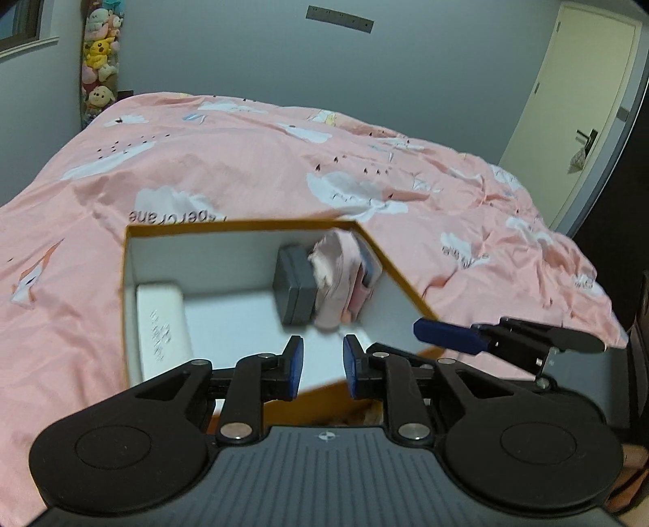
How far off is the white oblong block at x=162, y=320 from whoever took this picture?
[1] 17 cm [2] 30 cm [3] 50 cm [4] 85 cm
[2]
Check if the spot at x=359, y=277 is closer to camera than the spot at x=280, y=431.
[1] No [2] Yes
[1]
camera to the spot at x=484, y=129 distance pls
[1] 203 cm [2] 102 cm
[1]
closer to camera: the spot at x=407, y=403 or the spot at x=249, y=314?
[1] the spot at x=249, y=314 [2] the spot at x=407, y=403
[2]
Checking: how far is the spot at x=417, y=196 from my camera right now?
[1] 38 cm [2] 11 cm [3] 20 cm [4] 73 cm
[4]
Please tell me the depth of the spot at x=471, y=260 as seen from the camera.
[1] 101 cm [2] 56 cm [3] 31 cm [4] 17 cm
[2]
